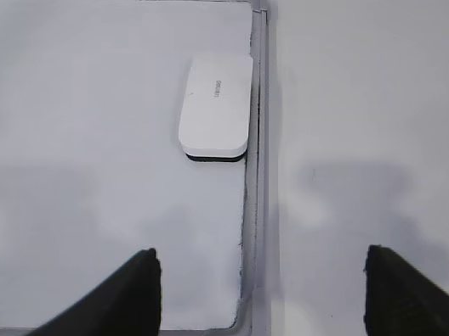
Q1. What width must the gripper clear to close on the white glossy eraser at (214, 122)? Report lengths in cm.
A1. 6.0

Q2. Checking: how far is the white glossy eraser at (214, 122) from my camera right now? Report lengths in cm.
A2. 37.0

